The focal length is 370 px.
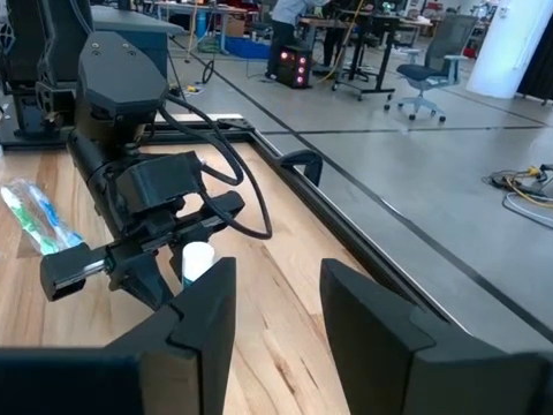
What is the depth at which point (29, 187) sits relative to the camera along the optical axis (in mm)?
468

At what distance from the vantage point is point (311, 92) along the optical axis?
185.90 inches

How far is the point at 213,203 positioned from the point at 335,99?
451.6cm

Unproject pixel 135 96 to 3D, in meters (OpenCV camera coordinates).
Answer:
(-0.103, -0.081, 0.263)

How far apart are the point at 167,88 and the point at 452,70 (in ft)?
13.974

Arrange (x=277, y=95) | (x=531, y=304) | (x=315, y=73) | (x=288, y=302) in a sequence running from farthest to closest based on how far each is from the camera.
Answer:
(x=315, y=73) > (x=277, y=95) > (x=531, y=304) > (x=288, y=302)

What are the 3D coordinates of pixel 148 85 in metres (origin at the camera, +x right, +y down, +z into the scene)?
(-0.097, -0.091, 0.274)

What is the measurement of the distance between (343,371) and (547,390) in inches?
2.18

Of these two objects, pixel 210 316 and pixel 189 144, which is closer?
pixel 210 316

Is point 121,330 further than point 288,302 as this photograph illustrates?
No

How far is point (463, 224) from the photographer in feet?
7.819

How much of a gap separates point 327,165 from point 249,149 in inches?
87.95

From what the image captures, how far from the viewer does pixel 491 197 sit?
2.785 metres

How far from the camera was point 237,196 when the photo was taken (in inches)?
14.05

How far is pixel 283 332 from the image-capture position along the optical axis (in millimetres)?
333

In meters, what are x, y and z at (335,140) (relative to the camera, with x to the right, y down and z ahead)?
(0.517, -0.597, 3.378)

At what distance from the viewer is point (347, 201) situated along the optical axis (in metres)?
2.411

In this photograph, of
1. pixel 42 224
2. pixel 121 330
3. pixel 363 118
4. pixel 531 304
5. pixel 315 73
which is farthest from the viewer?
pixel 315 73

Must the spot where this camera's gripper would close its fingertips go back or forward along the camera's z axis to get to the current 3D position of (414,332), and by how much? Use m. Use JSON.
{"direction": "back", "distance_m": 0.043}

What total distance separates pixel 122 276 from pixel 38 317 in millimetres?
91

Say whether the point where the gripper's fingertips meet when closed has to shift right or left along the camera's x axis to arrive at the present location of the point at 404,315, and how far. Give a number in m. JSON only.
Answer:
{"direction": "right", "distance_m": 0.023}

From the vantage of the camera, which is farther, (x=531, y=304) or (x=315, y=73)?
(x=315, y=73)

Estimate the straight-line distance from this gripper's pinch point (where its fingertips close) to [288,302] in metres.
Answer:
0.267

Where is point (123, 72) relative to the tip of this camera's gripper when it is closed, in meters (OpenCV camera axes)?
(-0.114, -0.119, 0.158)

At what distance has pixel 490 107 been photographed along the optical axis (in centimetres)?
513.6

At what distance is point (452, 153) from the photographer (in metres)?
3.473

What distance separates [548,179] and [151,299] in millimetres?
3631
